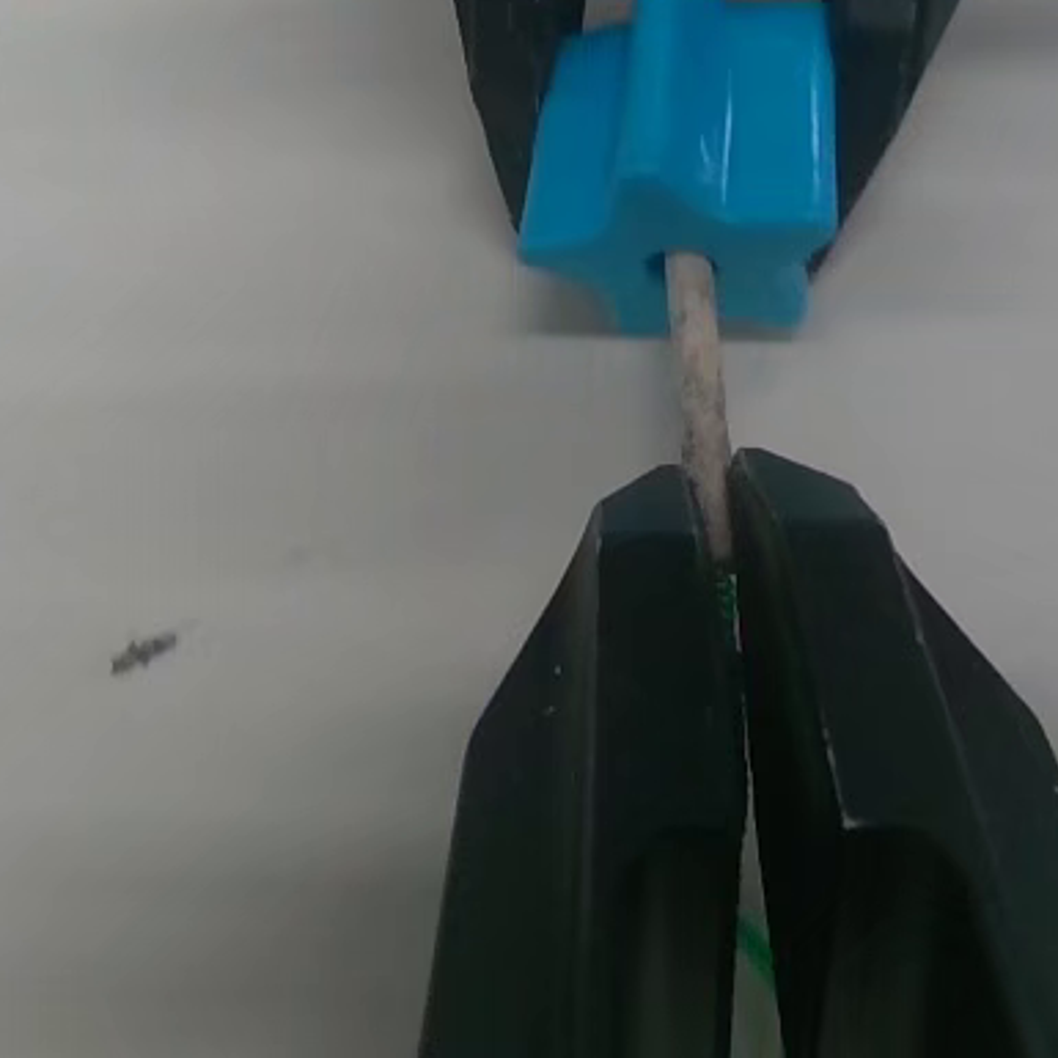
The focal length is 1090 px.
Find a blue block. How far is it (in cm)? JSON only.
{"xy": [688, 177], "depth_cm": 10.3}
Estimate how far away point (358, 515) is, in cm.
11.9
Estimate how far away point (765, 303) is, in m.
0.12
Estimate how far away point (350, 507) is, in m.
0.12
